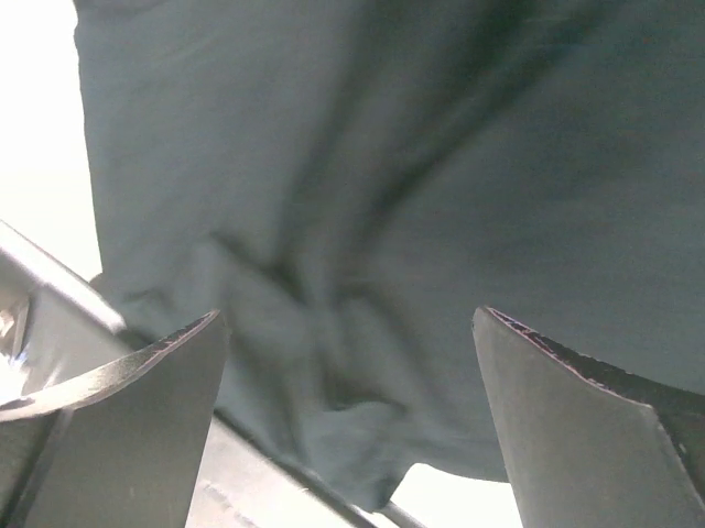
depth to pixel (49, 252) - 29.7 cm
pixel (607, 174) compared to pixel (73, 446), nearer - pixel (73, 446)
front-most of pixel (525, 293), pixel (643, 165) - pixel (643, 165)
